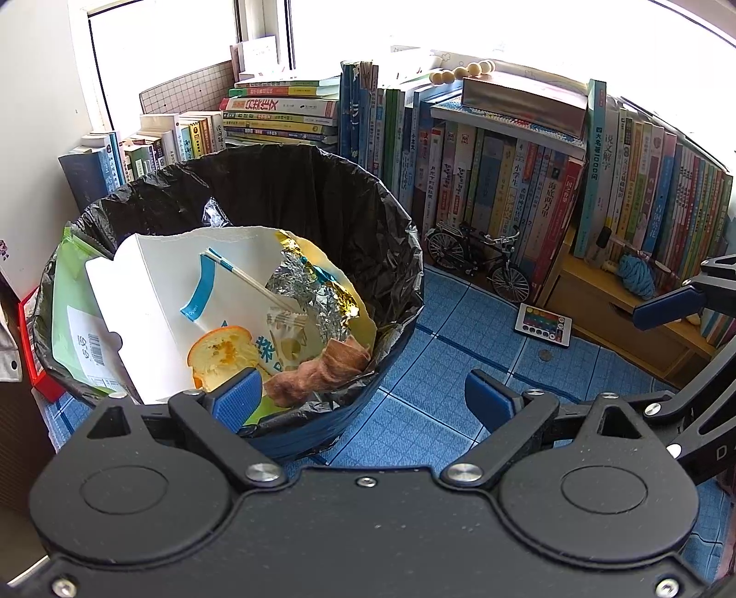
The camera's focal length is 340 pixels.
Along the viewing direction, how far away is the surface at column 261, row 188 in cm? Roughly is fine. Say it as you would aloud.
Thirty-two centimetres.
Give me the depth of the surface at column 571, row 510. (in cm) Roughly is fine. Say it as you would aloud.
Four centimetres.
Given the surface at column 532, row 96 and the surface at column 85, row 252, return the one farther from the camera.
The surface at column 532, row 96.
